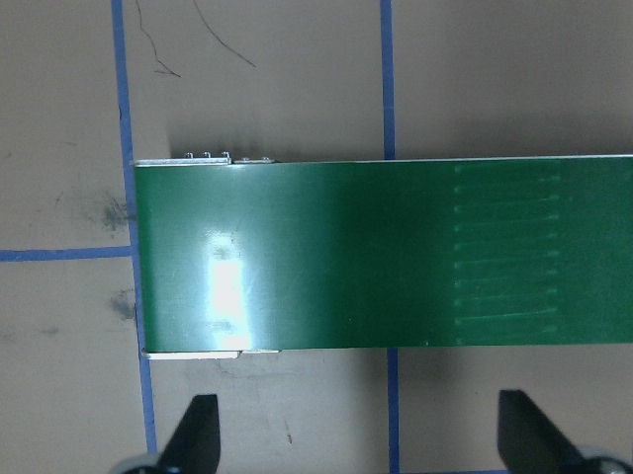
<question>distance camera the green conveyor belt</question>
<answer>About 36.6 centimeters</answer>
